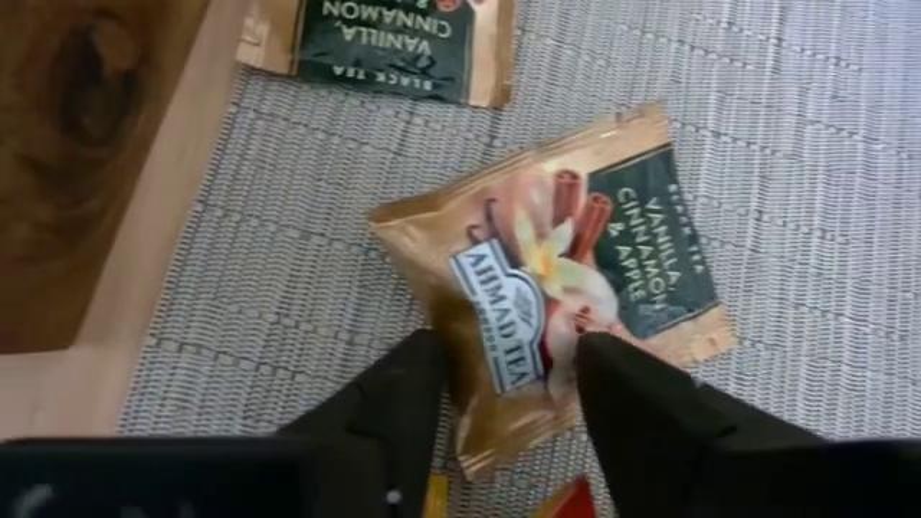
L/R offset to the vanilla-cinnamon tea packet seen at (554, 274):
0.01 m to the right
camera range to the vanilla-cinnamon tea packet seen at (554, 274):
0.10 m
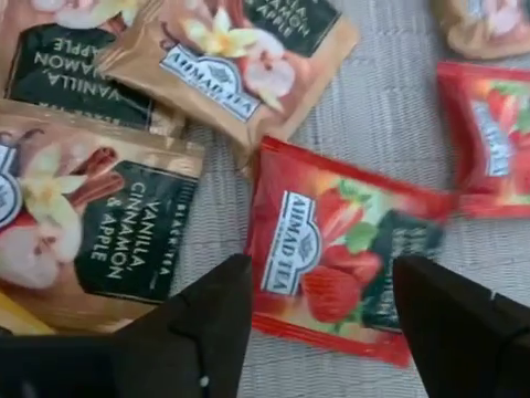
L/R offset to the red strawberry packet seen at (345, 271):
0.01 m to the right
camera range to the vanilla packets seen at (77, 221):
0.11 m
